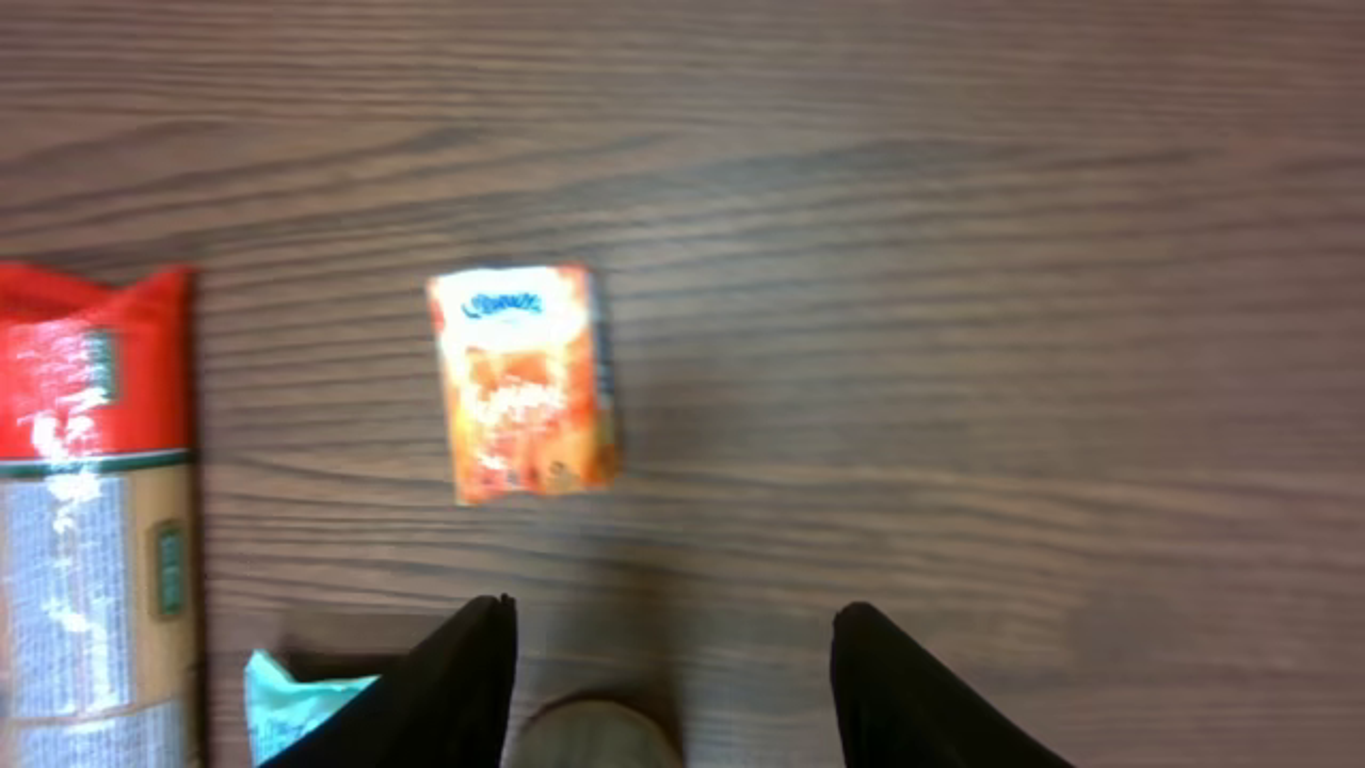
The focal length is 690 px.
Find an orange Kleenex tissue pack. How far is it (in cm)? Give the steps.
Position in the image: (519, 323)
Endpoints: (509, 270), (541, 494)
Apparent span = √((541 − 509)² + (494 − 270)²) = 226 px
Physical span ≈ 7.2 cm
Distance = focal length × physical span / apparent span = 690 × 7.2 / 226 = 22.0 cm
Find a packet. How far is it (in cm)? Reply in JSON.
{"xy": [97, 542], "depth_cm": 21.9}
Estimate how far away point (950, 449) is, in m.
0.25
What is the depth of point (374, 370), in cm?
24.9
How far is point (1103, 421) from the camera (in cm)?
25.0
